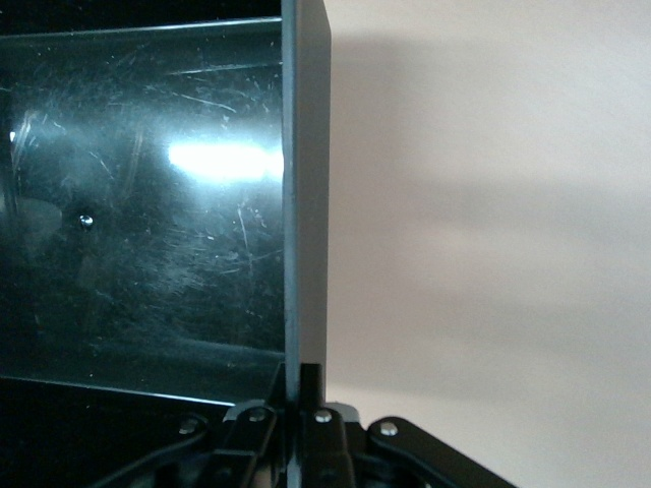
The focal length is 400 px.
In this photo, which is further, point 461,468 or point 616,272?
point 616,272

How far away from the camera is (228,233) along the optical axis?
0.749 ft

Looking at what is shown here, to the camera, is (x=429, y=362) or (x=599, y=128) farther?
(x=429, y=362)

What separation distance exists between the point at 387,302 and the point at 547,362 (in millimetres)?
134

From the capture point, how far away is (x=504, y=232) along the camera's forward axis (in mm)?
278

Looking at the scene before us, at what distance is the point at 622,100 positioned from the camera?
9.62 inches

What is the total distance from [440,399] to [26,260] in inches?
12.61

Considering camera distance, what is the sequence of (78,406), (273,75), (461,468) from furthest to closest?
(78,406)
(273,75)
(461,468)

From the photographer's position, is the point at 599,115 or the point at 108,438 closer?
the point at 108,438

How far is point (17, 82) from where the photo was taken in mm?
232

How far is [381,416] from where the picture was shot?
337 mm

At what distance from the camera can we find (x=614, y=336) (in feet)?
0.958

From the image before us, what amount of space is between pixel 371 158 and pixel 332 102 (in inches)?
1.81

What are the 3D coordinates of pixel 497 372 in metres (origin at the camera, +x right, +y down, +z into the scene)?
(0.135, 0.101, 0.312)

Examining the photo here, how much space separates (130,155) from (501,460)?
1.223 feet

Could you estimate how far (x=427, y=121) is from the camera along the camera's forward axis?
0.858 feet

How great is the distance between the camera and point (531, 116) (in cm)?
25.3

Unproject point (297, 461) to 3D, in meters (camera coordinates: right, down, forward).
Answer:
(-0.010, 0.069, 0.126)

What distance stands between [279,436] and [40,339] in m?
0.224

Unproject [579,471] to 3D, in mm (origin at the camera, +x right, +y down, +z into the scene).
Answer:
(213, 191, 330)

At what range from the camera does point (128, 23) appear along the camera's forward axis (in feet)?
0.694

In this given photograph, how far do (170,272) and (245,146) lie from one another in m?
0.090

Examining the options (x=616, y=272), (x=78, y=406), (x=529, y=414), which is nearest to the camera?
(x=78, y=406)
